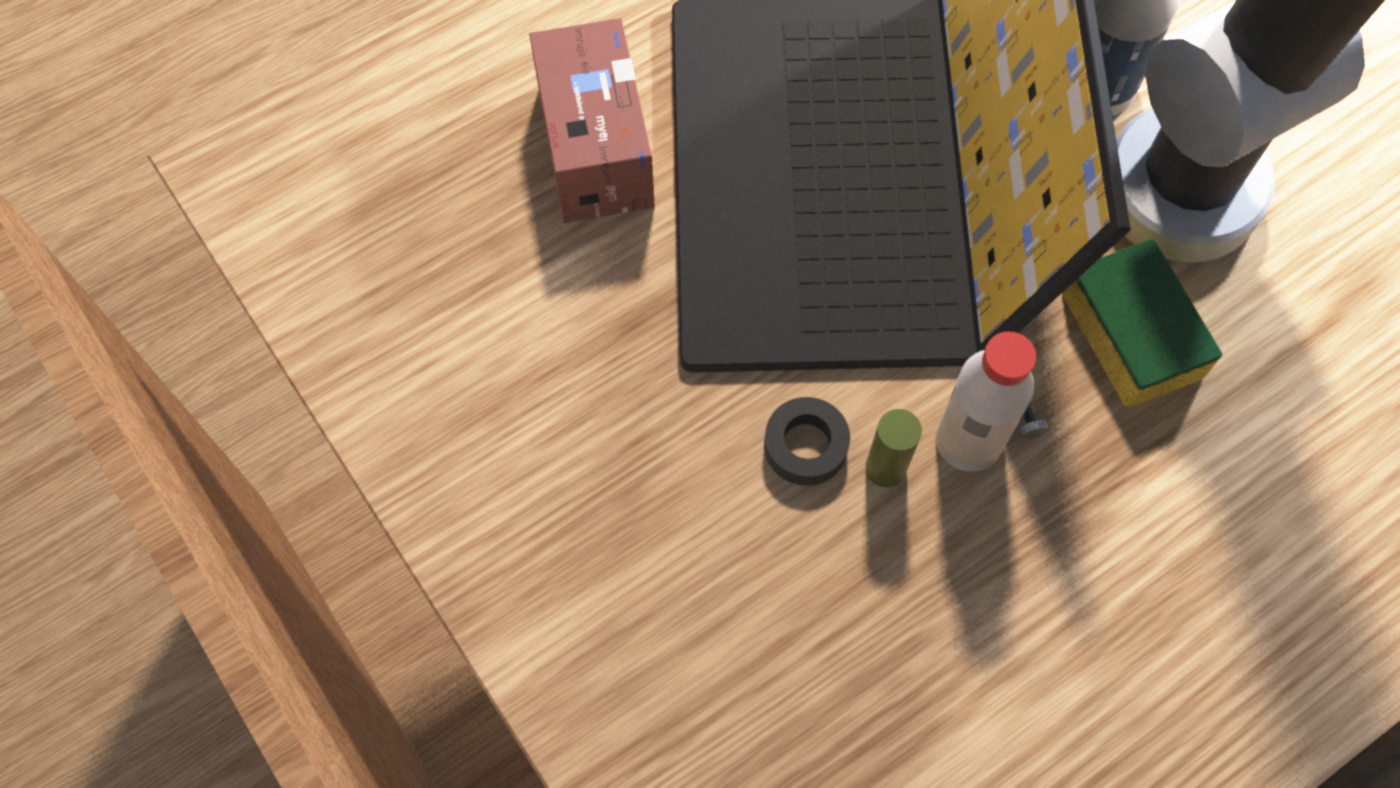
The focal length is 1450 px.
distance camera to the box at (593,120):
100.9 cm
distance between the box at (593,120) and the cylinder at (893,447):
31.3 cm
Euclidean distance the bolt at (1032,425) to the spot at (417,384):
42.3 cm
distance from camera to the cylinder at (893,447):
91.4 cm
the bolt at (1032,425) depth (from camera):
97.8 cm
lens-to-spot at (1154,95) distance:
95.0 cm
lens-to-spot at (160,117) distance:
186.0 cm
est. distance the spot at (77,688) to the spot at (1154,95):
127.0 cm
